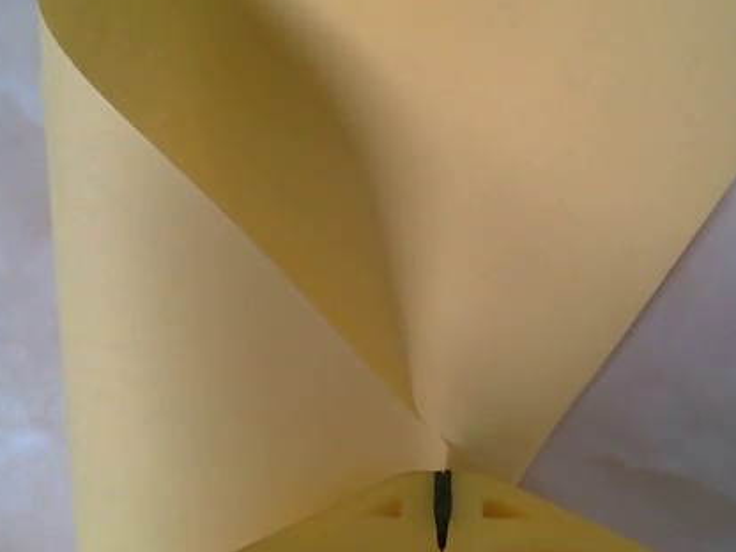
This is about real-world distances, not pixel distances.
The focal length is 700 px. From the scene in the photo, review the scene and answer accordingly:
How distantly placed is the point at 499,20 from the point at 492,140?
1.7 centimetres

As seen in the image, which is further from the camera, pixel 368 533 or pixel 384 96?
pixel 384 96

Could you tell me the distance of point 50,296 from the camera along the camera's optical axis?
4.63 inches

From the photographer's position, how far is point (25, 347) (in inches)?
4.68

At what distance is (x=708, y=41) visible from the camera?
0.088m

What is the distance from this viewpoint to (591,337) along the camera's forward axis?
92mm

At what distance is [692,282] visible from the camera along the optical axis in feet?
0.291

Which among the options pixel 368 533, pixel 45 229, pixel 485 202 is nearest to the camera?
pixel 368 533

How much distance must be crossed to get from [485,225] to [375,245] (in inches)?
0.62

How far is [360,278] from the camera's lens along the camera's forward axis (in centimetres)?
9.9

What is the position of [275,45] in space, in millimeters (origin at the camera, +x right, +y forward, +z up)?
(-14, 104, 34)

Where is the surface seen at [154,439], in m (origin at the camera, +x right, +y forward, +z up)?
(-0.031, 0.106, -0.024)

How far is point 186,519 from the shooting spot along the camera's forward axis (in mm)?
105

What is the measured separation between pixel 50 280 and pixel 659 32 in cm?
10.0

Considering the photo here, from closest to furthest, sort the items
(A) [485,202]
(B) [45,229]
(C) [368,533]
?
(C) [368,533], (A) [485,202], (B) [45,229]

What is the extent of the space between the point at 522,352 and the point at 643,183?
28mm

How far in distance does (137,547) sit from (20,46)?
0.082 m

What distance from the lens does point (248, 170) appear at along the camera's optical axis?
4.08 inches

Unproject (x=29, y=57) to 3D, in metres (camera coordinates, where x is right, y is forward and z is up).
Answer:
(-0.056, 0.119, 0.036)

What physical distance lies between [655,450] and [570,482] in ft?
0.040

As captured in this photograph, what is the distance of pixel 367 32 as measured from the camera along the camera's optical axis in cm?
10.0

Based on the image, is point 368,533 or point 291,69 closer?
point 368,533
